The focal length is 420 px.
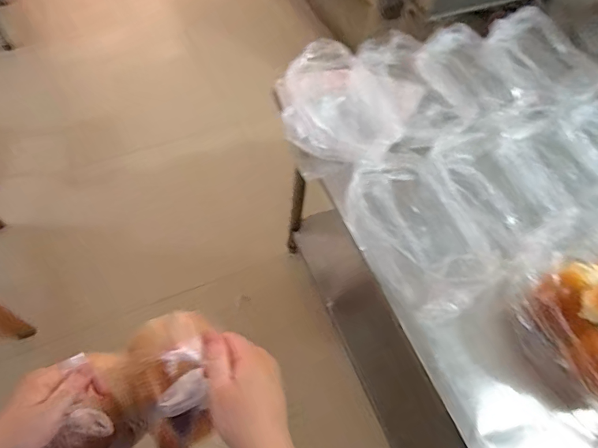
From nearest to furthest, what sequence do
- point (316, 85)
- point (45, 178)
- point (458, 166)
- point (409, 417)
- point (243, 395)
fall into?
point (243, 395) < point (458, 166) < point (316, 85) < point (409, 417) < point (45, 178)

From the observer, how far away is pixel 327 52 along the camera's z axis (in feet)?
3.47

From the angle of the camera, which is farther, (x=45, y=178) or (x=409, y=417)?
(x=45, y=178)

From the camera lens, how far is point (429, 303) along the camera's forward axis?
2.465ft

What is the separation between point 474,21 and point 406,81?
116.0cm

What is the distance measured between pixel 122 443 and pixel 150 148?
1.76 metres

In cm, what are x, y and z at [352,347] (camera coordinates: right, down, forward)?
(17.8, 41.4, 141.1)

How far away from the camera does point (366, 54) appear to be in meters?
1.14

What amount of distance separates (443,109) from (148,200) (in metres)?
1.61

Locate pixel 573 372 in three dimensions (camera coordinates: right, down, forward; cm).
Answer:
(42.3, 23.0, 66.2)

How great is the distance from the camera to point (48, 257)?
185.0 cm

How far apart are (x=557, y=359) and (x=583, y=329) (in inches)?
2.66

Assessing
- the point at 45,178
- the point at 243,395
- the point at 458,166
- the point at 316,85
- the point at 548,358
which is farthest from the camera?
the point at 45,178

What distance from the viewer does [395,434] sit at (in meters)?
1.34

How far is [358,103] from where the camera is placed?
41.96 inches

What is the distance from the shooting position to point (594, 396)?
65.9cm

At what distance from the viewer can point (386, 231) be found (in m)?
0.83

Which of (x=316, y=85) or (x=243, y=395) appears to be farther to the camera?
(x=316, y=85)

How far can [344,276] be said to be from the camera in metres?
1.39

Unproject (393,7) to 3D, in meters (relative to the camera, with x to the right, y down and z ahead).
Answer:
(0.406, -0.928, 1.848)

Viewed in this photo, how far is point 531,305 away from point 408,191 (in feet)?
1.04

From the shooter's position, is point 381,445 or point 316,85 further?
point 381,445

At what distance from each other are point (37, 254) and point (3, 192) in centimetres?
33.7
